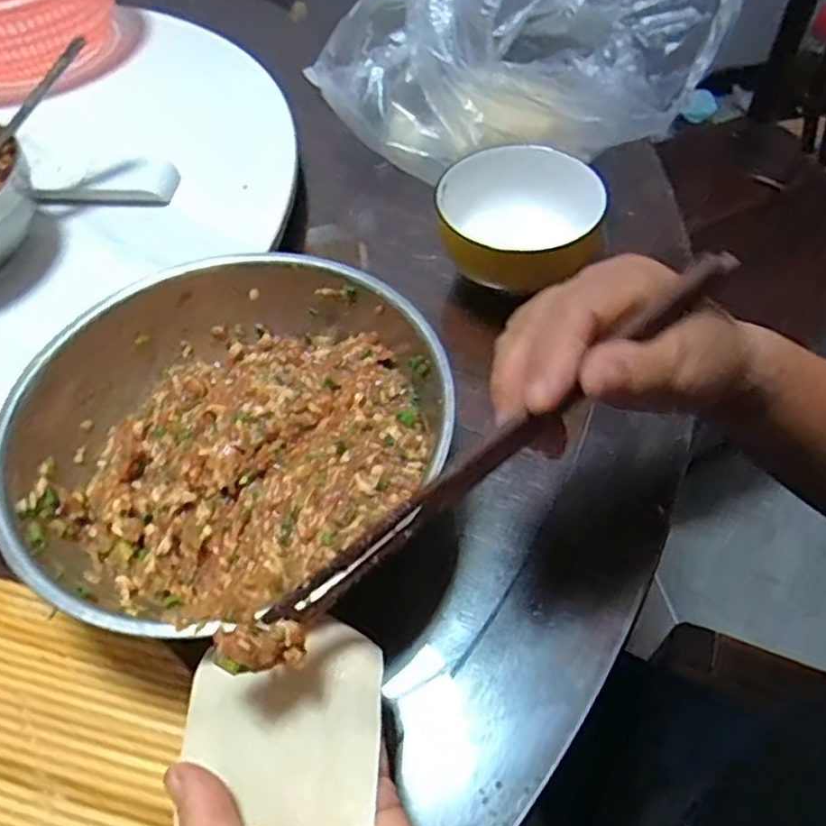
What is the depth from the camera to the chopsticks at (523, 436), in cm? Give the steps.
Edge pixels: (277, 622), (734, 256)
Actual size parallel to the image plane ≈ 23.1 cm
Size in the image = sqrt((734 - 277)^2 + (622 - 256)^2) = 585 px
Focal length ≈ 680 px
Distance from the camera = focal length * actual size / size in the image = 680 * 23.1 / 585 = 26.9 cm
